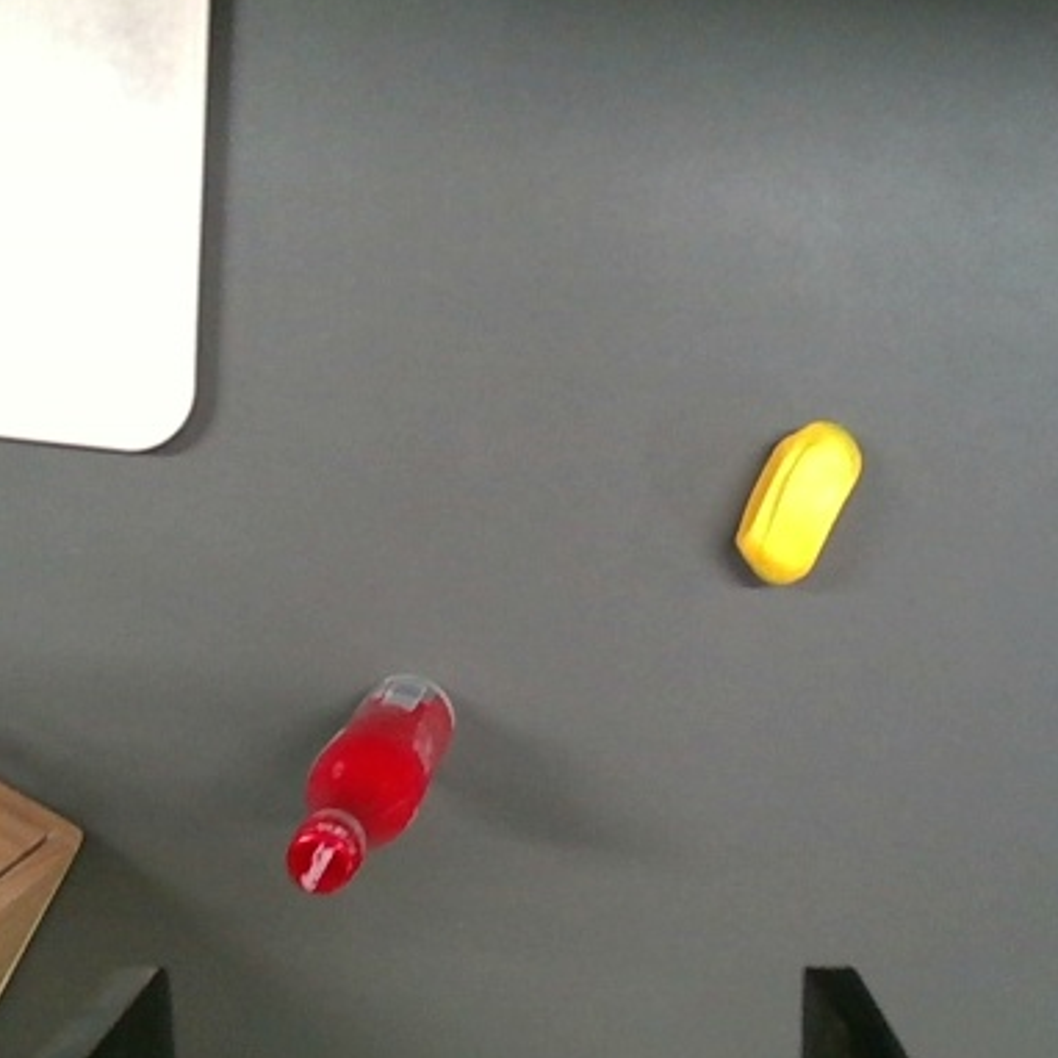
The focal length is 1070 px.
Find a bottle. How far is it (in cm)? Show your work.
Position in the image: (372, 774)
Edge pixels: (325, 751), (411, 820)
Size in the image = sqrt((411 - 325)^2 + (820 - 751)^2) = 110 px
Physical size ≈ 5.0 cm
Depth = focal length * physical size / size in the image = 1070 * 5.0 / 110 = 48.6 cm
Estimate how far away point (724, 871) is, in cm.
60.2
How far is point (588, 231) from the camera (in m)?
0.533
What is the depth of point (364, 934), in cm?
61.8
